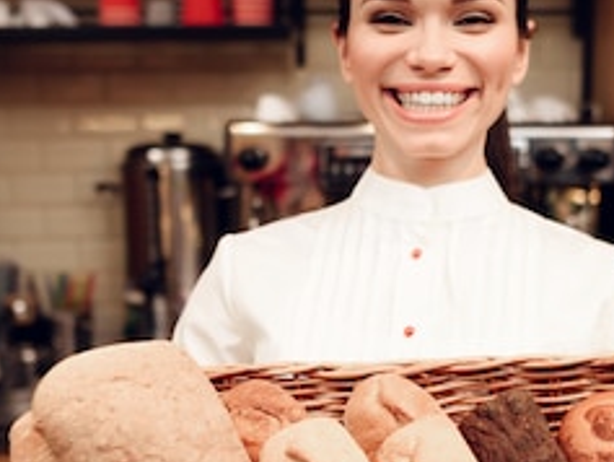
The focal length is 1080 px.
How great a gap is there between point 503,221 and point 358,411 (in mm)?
536

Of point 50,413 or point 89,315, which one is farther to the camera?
point 89,315

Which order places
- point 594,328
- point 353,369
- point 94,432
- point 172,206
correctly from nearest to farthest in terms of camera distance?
1. point 94,432
2. point 353,369
3. point 594,328
4. point 172,206

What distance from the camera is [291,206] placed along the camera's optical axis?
2491 mm

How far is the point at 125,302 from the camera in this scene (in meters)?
3.00

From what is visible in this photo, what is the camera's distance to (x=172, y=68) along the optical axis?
305cm

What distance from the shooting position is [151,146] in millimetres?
2749

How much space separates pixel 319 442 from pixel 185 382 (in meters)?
0.13

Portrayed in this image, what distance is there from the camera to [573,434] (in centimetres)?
95

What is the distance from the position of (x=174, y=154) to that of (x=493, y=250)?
1.41 m

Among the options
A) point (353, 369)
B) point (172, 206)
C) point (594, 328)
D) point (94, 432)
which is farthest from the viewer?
point (172, 206)

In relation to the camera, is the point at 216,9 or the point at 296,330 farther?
the point at 216,9

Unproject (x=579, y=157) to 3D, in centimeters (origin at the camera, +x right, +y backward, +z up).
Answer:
(60, -236, 16)

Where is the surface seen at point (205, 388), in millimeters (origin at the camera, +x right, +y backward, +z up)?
(-87, -939, -137)

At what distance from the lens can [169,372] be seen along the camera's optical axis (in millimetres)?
930

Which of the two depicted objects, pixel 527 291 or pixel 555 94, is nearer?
pixel 527 291

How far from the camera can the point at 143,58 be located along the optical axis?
9.99 ft

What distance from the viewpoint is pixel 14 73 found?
3.06 meters

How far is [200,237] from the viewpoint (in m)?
2.72

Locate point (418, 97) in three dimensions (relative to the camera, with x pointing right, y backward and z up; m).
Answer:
(0.13, -1.31, 0.16)

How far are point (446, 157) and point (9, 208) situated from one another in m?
2.01

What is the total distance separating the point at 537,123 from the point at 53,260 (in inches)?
56.2

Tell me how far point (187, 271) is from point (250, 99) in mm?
586
